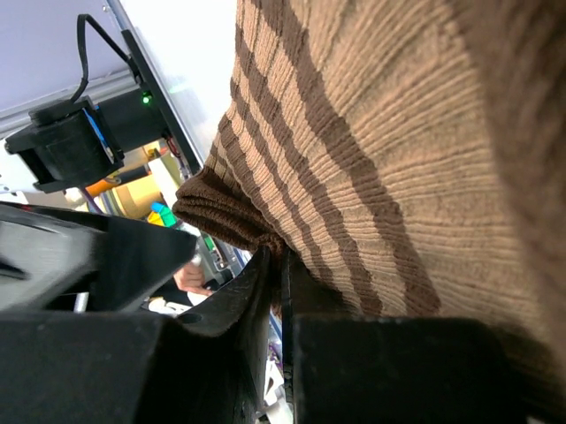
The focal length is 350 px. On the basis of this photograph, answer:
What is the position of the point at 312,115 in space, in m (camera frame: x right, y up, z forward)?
(0.005, 0.022, 0.082)

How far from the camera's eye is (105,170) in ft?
1.266

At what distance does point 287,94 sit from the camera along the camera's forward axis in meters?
0.089

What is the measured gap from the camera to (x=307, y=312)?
0.254 ft

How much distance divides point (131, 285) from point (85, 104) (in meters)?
0.272

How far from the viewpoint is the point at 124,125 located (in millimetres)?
393

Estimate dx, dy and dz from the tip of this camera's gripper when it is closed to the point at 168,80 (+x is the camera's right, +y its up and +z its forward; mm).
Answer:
(-111, 142, 180)

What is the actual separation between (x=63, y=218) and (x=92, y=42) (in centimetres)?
59.4

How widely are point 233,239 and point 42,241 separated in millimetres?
73

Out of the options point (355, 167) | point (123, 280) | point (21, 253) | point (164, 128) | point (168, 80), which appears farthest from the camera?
point (164, 128)

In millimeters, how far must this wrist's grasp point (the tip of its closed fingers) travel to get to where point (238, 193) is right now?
31

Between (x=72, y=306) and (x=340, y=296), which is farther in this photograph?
(x=72, y=306)

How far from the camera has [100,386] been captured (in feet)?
0.098

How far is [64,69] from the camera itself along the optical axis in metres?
0.657

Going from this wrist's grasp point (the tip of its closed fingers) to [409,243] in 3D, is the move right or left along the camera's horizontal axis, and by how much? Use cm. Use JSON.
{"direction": "right", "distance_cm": 2.9}

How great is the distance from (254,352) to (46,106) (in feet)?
1.275

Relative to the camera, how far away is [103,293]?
0.195 metres

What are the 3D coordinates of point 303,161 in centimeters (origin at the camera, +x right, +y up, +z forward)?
(0.4, 1.3, 9.4)

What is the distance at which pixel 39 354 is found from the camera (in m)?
0.032

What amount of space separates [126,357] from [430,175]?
0.050 meters

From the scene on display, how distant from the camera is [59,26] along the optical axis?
583 mm

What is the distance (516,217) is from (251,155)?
9.3 centimetres

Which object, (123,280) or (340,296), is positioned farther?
(123,280)

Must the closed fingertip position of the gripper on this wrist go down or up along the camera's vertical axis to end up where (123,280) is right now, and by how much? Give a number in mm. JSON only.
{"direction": "down", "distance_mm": 20}

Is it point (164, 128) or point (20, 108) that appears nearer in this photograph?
point (164, 128)

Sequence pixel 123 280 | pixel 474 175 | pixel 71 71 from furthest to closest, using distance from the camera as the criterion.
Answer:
pixel 71 71, pixel 123 280, pixel 474 175

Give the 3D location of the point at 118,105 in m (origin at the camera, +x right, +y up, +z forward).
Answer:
(-0.194, 0.119, 0.391)
